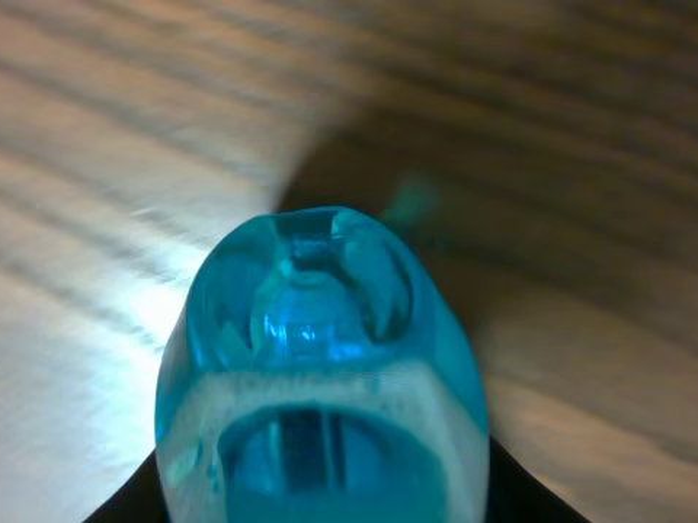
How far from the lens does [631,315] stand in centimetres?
11.1

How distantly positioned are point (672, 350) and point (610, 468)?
3.4cm

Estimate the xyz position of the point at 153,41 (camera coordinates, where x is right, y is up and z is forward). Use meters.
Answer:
(-0.041, 0.046, 0.094)

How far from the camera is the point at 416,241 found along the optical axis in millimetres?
106

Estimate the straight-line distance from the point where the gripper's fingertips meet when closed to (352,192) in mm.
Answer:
51

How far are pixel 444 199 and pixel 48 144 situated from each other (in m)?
0.09

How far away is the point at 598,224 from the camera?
0.10 metres

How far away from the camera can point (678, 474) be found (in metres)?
0.12

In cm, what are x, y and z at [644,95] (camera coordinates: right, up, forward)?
(5.8, 3.3, 9.7)

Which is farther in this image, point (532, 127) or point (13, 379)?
point (13, 379)

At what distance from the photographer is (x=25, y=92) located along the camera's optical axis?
97 mm

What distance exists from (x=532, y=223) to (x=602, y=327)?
0.03m

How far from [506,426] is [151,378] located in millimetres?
91

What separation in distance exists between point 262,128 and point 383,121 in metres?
0.03

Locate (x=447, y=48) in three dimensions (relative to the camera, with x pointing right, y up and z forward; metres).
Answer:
(0.019, 0.042, 0.095)

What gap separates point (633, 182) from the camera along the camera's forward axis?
4.02 inches

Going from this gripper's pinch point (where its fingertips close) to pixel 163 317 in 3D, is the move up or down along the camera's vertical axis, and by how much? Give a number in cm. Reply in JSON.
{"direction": "up", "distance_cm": 2.1}

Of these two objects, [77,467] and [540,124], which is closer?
[540,124]

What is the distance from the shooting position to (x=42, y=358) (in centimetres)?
11.8

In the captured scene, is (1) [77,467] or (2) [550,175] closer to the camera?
(2) [550,175]

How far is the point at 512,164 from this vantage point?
0.333ft

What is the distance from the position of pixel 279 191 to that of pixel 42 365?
0.08 m

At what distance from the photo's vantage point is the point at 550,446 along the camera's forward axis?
122mm

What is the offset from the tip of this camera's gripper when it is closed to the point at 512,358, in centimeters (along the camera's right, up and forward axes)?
(4.6, 1.2, 2.0)

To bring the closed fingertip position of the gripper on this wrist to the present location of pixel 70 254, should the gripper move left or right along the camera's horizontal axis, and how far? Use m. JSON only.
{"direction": "left", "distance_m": 0.060}
